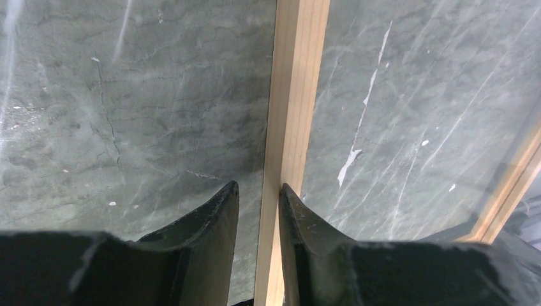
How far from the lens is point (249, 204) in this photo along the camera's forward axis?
175 millimetres

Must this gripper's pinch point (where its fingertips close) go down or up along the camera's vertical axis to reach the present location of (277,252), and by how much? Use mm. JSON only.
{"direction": "down", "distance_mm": 46}

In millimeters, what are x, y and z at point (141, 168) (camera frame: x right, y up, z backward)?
(-62, -7, -132)

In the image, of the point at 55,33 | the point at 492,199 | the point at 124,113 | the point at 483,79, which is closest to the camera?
the point at 55,33

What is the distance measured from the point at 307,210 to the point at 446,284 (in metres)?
0.072

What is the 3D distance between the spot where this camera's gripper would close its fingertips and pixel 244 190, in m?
0.022

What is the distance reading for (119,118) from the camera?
0.117 meters

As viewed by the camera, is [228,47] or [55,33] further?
[228,47]

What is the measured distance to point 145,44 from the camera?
0.109 m

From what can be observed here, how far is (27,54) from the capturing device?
0.094 meters

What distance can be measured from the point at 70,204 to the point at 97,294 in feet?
0.380

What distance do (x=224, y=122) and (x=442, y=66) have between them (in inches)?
6.47

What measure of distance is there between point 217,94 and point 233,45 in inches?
0.93

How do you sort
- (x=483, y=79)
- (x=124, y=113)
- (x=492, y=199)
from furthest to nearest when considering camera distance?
(x=492, y=199), (x=483, y=79), (x=124, y=113)

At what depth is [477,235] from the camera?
1.287 feet

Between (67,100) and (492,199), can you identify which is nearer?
(67,100)

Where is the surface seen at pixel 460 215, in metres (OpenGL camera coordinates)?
(0.246, -0.078, -0.351)

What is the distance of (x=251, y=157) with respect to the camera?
158mm

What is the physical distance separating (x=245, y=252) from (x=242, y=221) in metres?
0.030

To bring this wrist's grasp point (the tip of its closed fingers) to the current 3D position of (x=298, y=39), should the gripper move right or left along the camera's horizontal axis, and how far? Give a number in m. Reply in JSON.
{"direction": "right", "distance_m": 0.019}

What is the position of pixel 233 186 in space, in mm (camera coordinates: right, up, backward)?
(-18, -15, -134)

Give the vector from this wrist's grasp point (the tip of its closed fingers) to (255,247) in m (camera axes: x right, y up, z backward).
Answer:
(-0.004, -0.049, -0.050)

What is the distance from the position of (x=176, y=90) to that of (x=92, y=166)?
0.050 metres

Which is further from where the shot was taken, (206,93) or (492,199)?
(492,199)

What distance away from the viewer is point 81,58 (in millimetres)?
102

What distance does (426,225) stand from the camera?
1.041 ft

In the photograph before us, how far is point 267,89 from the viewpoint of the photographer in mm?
142
